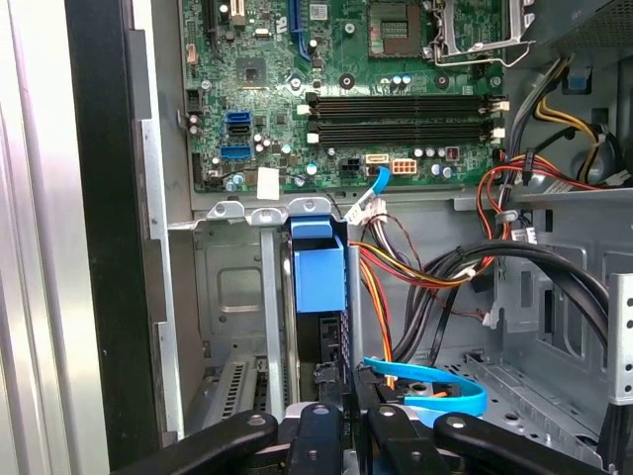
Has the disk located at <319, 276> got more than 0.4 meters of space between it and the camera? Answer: no
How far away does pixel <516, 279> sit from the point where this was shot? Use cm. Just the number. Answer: 28.0
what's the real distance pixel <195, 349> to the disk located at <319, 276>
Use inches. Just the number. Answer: 6.2
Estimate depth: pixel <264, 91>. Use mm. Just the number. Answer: 295
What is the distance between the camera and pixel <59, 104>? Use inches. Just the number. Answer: 11.7
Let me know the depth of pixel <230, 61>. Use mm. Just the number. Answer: 292
